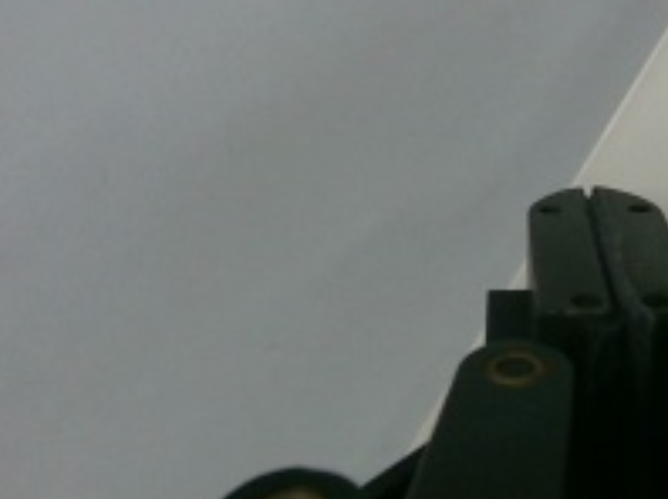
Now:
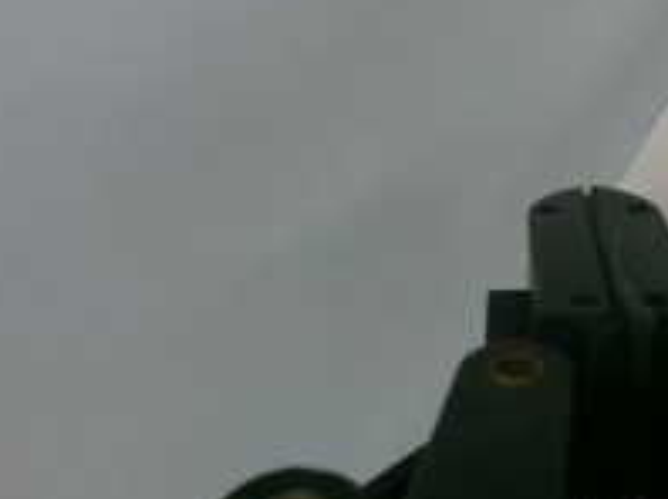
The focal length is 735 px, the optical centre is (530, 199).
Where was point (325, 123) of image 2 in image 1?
[303, 122]
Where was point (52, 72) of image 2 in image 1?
[41, 85]
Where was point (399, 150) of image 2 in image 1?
[377, 145]
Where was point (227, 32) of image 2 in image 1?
[208, 36]
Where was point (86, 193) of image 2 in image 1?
[72, 203]
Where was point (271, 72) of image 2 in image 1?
[250, 74]
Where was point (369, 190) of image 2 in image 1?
[347, 188]
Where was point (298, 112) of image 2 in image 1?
[277, 113]
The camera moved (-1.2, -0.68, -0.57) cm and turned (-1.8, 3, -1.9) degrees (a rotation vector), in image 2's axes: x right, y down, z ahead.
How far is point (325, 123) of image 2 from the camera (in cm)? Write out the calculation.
Same point in image 1: (303, 122)
Lens distortion: small
Without the rotation = (303, 122) rotated by (1.8, -3, 1.9) degrees = (262, 89)
Parallax in x = 262 − 325 = -63 px
Pixels from centre = 262 − 530 = -268 px
Depth = (focal length × move right − pixels from centre × move ahead) ÷ parallax = (735 × (-1.2) − (-268) × (-0.57)) ÷ (-63) = (-882 − 152.76) ÷ (-63) = -1034.76 ÷ (-63) = 16.4 cm
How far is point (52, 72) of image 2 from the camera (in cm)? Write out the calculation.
Same point in image 1: (41, 85)
Lens distortion: small
Without the rotation = (41, 85) rotated by (1.8, -3, 1.9) degrees = (-15, 39)
Parallax in x = -15 − 52 = -67 px
Pixels from centre = -15 − 530 = -545 px
Depth = (focal length × move right − pixels from centre × move ahead) ÷ parallax = (735 × (-1.2) − (-545) × (-0.57)) ÷ (-67) = (-882 − 310.65) ÷ (-67) = -1192.65 ÷ (-67) = 17.8 cm
